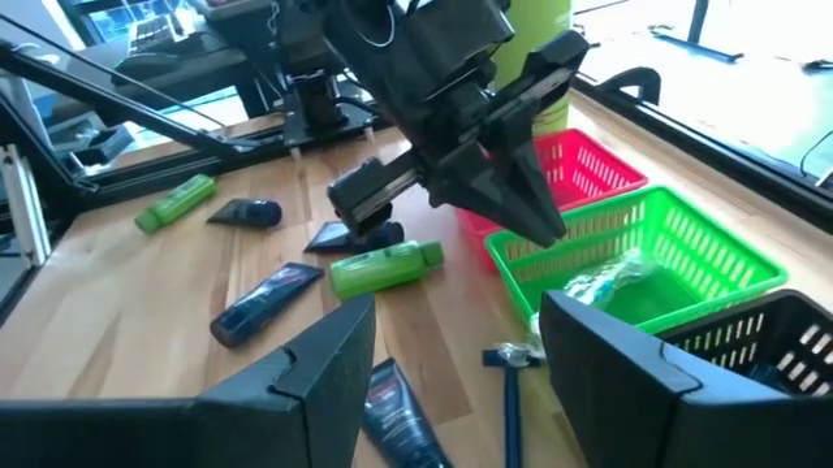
Between the green bottle located at x=397, y=264 and the green basket, the greater distance from the camera belongs to the green bottle.
Along its longest axis, the green bottle located at x=397, y=264 measures ten centimetres.
The real width of the green bottle located at x=397, y=264 is roughly three centimetres.
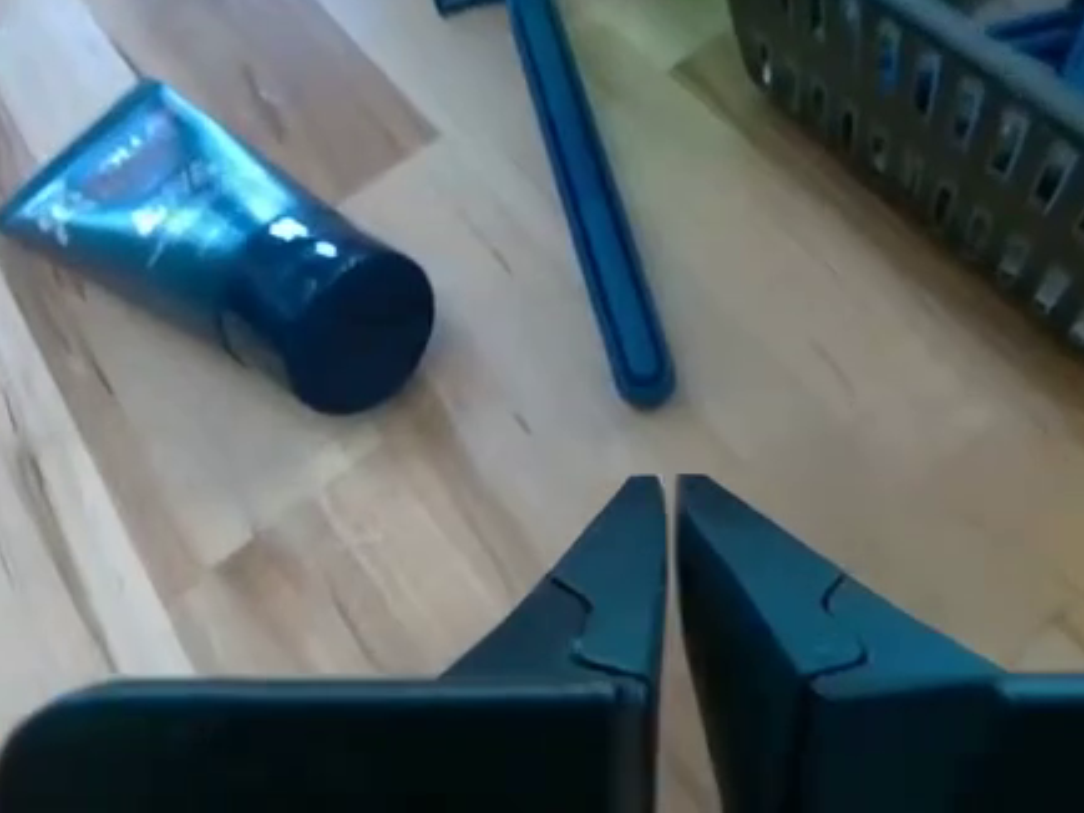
The real width of the dark navy tube located at x=155, y=205 is roughly three centimetres.
